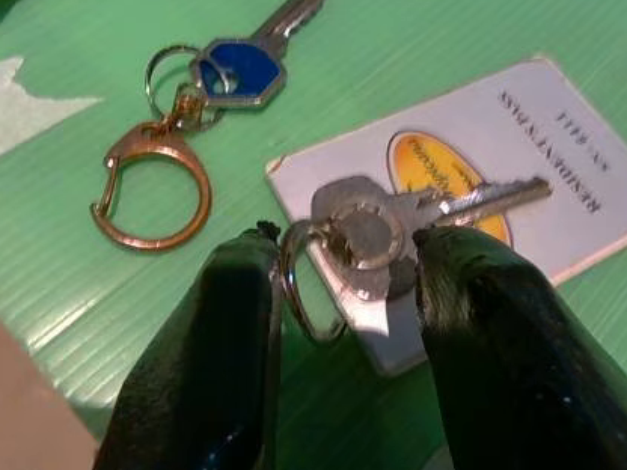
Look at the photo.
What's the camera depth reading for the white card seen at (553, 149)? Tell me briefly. The camera sees the white card seen at (553, 149) at a depth of 5.7 inches.
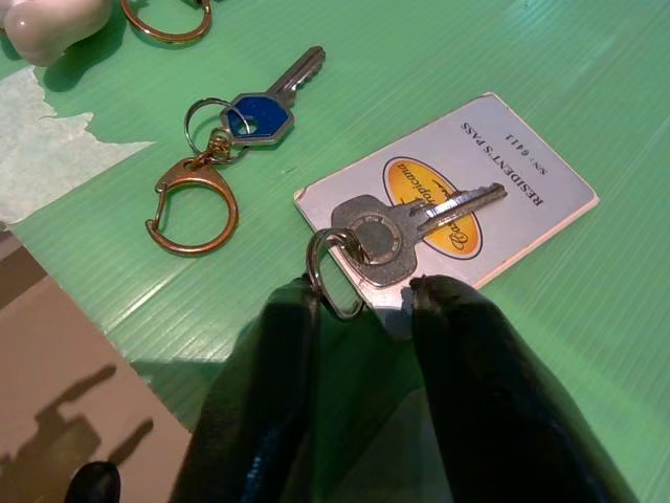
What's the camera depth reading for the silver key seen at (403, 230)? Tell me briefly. The camera sees the silver key seen at (403, 230) at a depth of 4.7 inches.
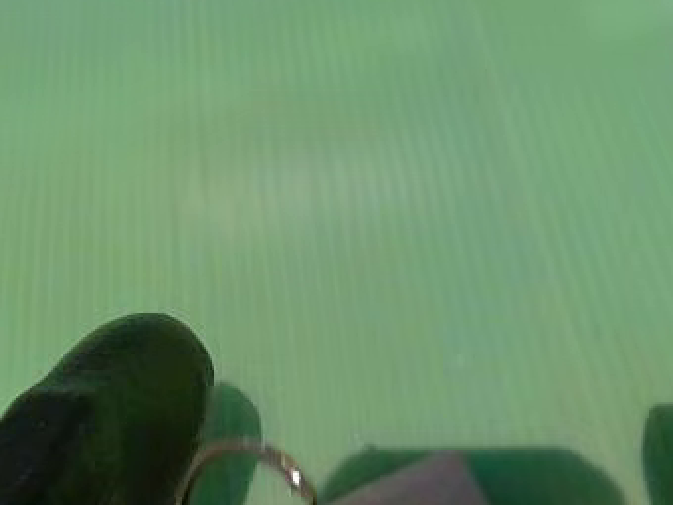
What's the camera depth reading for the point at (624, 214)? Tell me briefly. The camera sees the point at (624, 214) at a depth of 5.8 inches.
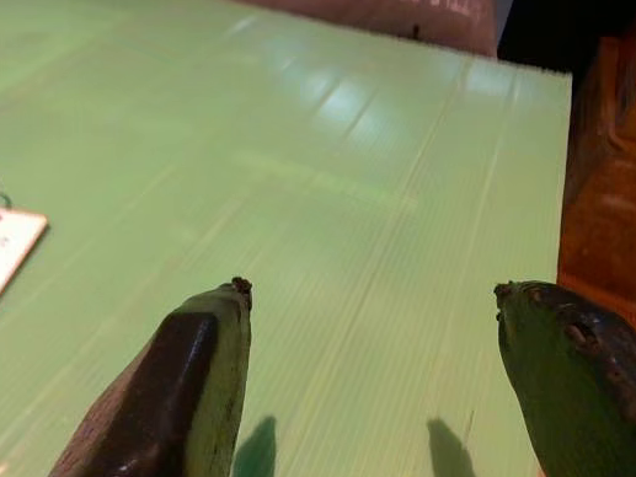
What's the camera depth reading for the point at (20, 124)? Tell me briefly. The camera sees the point at (20, 124) at a depth of 10.9 inches.
